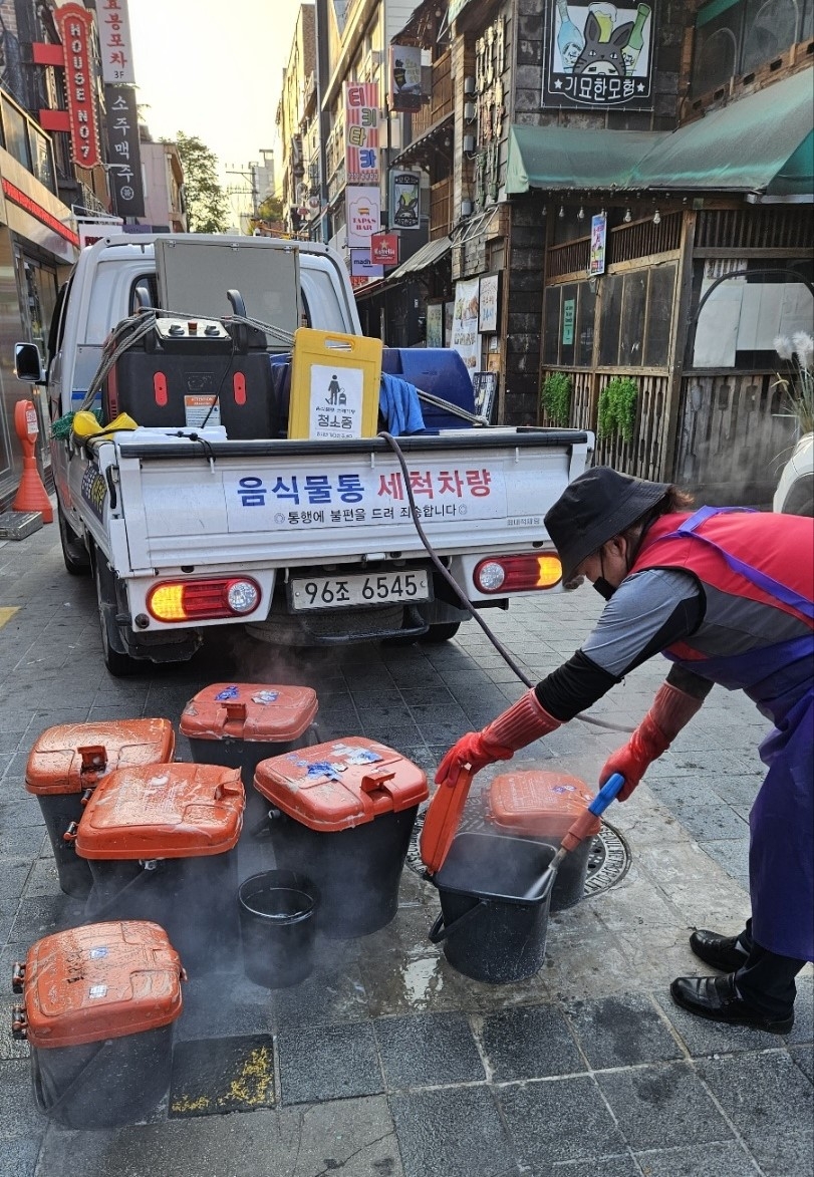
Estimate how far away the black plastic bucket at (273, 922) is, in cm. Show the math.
Opposite edges: (277, 870), (277, 988)
Physical span: about 35.3 cm
Span in pixels = 988 - 870 = 118 px
Focal length: about 830 px
Distance = focal length * physical span / span in pixels = 830 * 35.3 / 118 = 248.3 cm
